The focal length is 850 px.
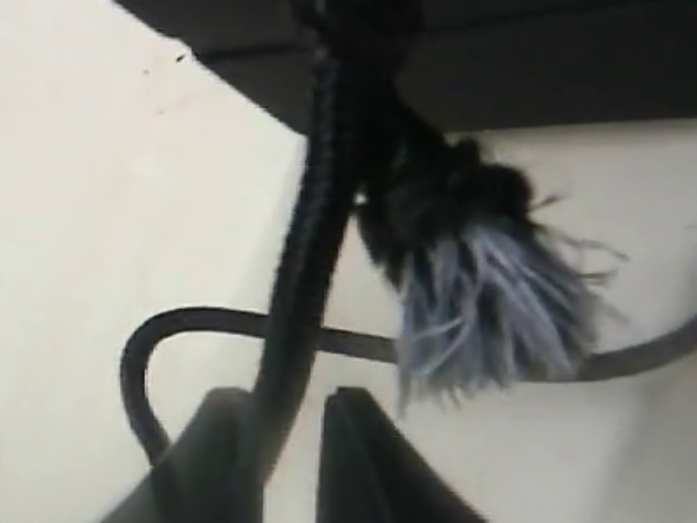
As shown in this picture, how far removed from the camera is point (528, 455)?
24.5 cm

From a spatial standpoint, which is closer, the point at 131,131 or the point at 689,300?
the point at 689,300

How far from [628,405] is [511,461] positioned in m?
0.036

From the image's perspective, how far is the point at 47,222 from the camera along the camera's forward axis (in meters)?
0.386

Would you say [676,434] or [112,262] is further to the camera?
[112,262]

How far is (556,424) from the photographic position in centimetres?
24.2

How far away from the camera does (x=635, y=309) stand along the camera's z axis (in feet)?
0.775

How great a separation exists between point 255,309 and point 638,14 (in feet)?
0.575

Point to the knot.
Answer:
(426, 197)

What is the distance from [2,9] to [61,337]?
0.191m

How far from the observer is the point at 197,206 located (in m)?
0.336

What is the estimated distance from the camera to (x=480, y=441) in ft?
0.833

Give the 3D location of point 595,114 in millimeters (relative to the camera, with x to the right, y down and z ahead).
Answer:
(64, -38, 228)

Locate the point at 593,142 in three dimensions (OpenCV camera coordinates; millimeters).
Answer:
(70, -34, 251)

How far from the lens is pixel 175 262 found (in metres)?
0.337

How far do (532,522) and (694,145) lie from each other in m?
0.111

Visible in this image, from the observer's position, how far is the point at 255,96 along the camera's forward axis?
0.799 feet

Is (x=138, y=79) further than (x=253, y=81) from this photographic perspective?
Yes
